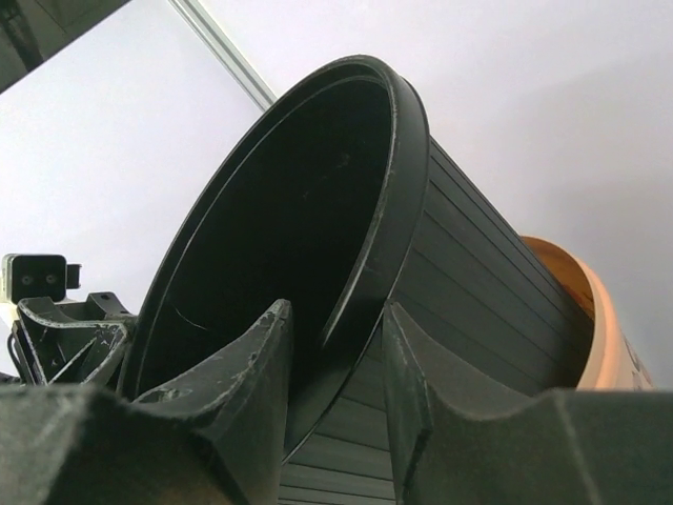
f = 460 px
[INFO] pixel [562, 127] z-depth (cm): 46.1
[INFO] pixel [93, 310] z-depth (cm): 34.9
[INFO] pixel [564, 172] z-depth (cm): 50.0
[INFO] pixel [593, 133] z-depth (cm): 44.0
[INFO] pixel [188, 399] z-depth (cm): 7.0
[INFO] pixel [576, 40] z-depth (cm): 39.0
